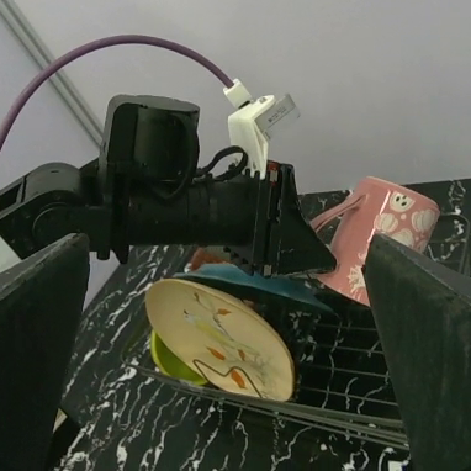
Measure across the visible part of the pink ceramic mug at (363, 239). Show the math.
Physical size ≈ 12.1 cm
Opposite edges: (322, 281), (412, 191)
Size in the image = √((412 − 322)² + (281 − 191)²) = 127 px
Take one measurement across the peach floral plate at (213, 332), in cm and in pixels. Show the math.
Physical size ≈ 19.8 cm
Opposite edges: (149, 287), (293, 390)
Size in the image = √((293 − 149)² + (390 − 287)²) = 177 px
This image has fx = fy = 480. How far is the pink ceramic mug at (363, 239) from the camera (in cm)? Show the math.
Distance from the camera = focal length × physical size ÷ size in the image = 480 × 12.1 ÷ 127 = 45.7 cm
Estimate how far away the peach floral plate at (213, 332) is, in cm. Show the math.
Distance from the camera = focal length × physical size ÷ size in the image = 480 × 19.8 ÷ 177 = 53.7 cm
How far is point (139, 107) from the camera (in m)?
0.35
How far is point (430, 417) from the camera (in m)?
0.10
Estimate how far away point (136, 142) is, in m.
0.36
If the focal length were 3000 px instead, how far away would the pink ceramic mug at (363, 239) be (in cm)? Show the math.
Distance from the camera = focal length × physical size ÷ size in the image = 3000 × 12.1 ÷ 127 = 285.8 cm
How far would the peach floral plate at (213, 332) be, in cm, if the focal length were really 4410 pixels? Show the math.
Distance from the camera = focal length × physical size ÷ size in the image = 4410 × 19.8 ÷ 177 = 493.3 cm
